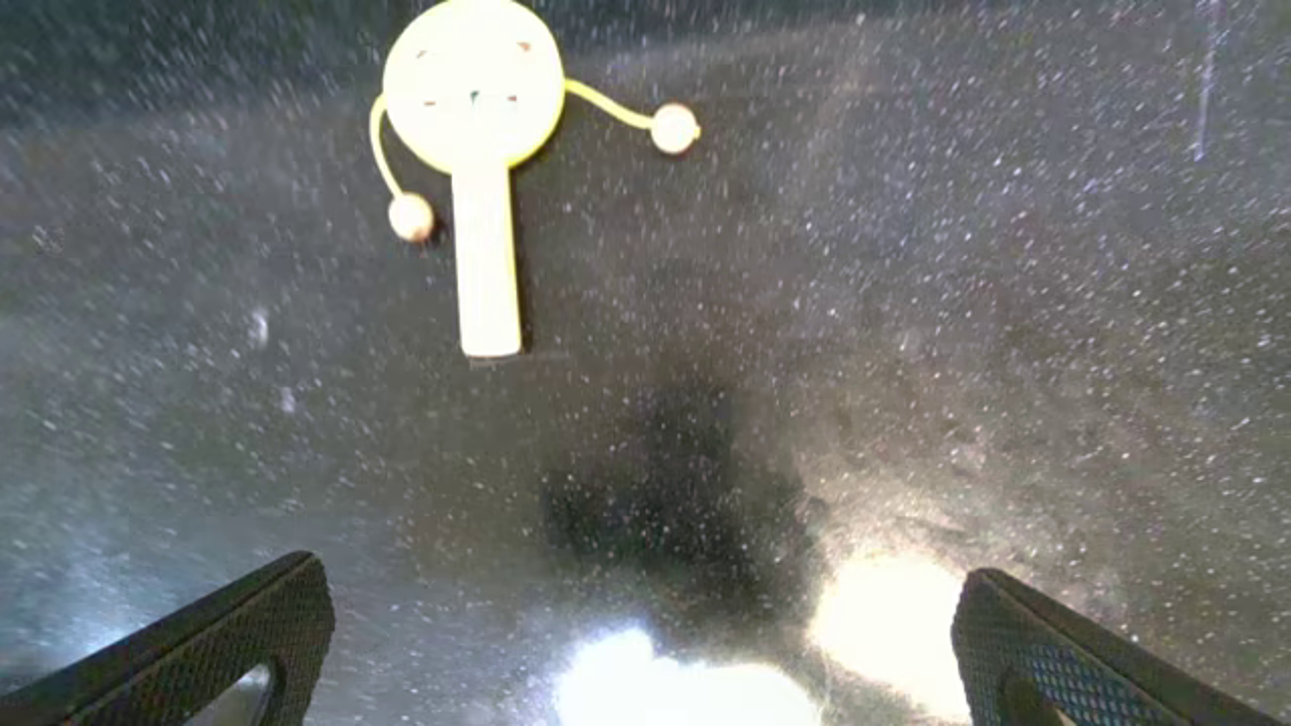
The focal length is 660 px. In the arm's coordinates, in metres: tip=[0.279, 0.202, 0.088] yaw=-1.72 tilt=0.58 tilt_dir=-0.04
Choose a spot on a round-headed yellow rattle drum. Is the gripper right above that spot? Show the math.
Round-headed yellow rattle drum: at (479, 122)
Going straight down, the gripper lands at: (664, 506)
Offset right in the picture ~ -0.052 m
Offset up in the picture ~ 0.100 m
Picture right, in the arm's axes = (cos(yaw), sin(yaw)) = (cos(-1.72), sin(-1.72)) = (-0.149, -0.989)
Picture up, in the arm's axes = (-sin(yaw), cos(yaw)) = (0.989, -0.149)
Move = offset right * picture right + offset up * picture up = -0.052 * (-0.149, -0.989) + 0.100 * (0.989, -0.149) = (0.107, 0.037) m
New position = tip + move = (0.279, 0.202) + (0.107, 0.037) = (0.386, 0.239) m
Distance to move = sqrt(0.107**2 + 0.037**2) = 0.113 m
Lined up (within 0.02 m)? 0.113 >= 0.02, so no
